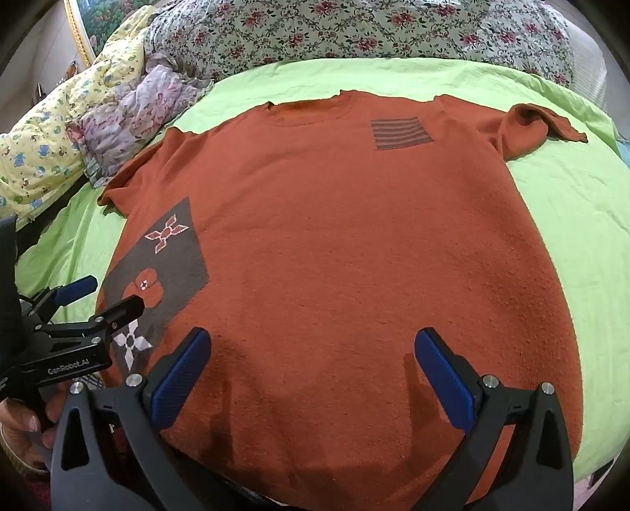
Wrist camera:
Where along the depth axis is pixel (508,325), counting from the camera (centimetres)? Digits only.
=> 11.2
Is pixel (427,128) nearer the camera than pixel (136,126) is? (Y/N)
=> Y
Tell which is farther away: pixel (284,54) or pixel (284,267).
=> pixel (284,54)
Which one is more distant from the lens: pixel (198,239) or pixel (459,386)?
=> pixel (198,239)
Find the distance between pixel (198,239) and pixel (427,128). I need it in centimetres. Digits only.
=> 28.8
